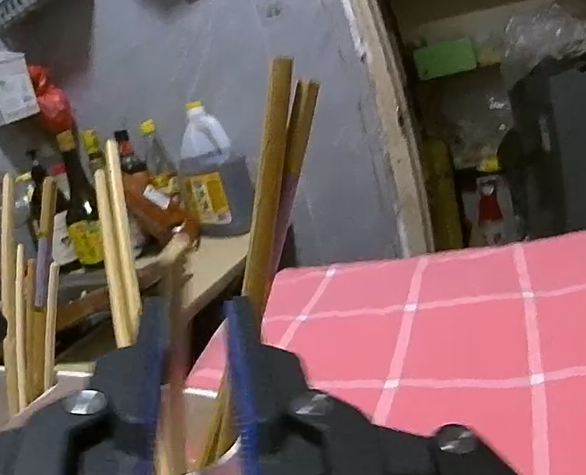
(1) Is the distance from the camera to pixel (251,48) greater than the distance to pixel (468,322)?
Solution: yes
(2) How far is pixel (251,48) from pixel (377,312)?
Solution: 58.8 cm
(3) Distance of pixel (542,197) relative to pixel (468,322)?
Solution: 113.3 cm
